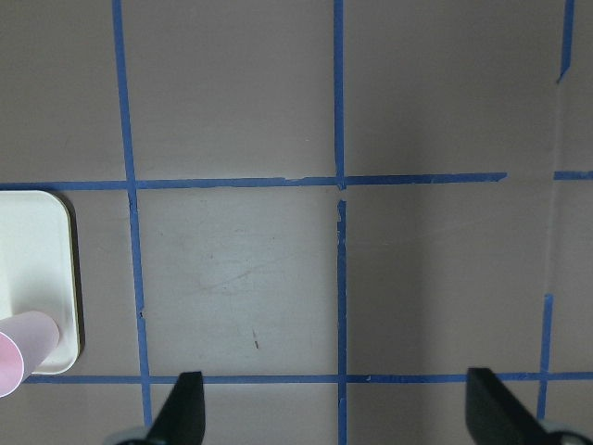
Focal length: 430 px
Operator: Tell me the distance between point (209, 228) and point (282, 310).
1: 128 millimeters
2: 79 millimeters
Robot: 1
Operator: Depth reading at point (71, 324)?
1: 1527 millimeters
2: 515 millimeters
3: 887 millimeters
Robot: 2
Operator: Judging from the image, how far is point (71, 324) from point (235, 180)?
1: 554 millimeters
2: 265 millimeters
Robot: 2
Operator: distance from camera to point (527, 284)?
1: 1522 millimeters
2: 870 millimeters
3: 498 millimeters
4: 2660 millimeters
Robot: 3
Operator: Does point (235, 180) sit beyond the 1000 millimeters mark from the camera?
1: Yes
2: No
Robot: 2
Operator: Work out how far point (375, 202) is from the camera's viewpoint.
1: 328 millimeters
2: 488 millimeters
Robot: 2
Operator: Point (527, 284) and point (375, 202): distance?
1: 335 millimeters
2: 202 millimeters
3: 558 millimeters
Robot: 2
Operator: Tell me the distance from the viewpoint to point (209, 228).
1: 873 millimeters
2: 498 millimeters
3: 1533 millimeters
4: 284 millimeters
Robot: 2
